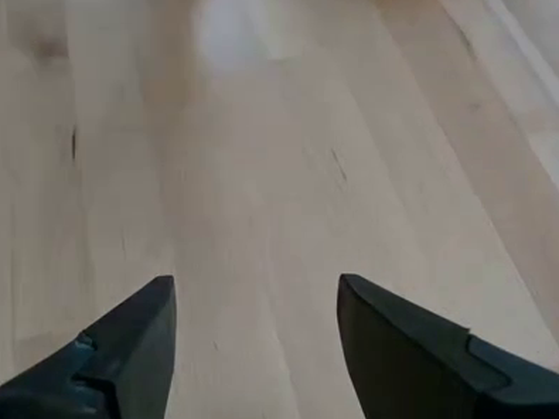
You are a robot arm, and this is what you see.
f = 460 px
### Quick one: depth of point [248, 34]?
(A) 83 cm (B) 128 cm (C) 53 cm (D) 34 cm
D

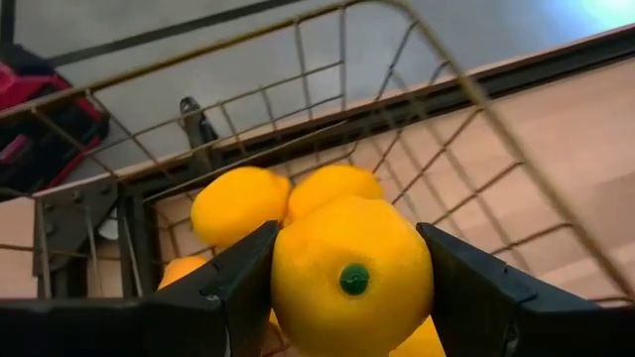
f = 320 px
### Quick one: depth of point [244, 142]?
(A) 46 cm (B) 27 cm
B

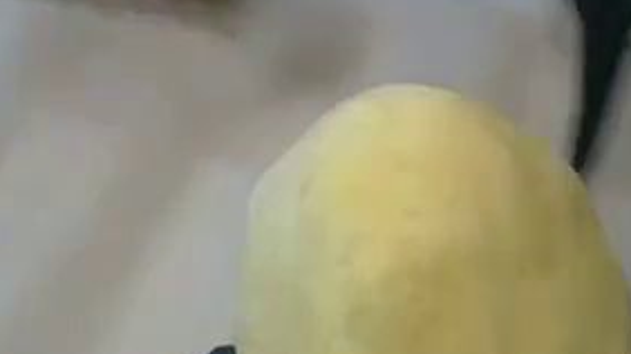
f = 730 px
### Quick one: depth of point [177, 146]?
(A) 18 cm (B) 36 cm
B

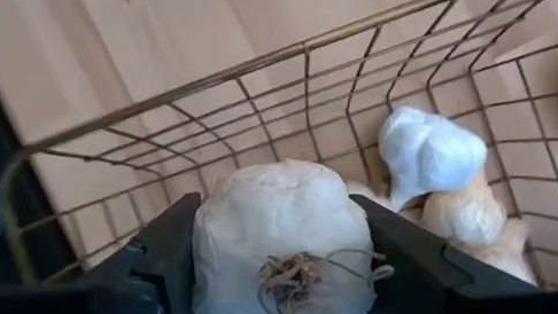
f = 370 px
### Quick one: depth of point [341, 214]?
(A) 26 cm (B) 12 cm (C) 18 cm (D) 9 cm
D

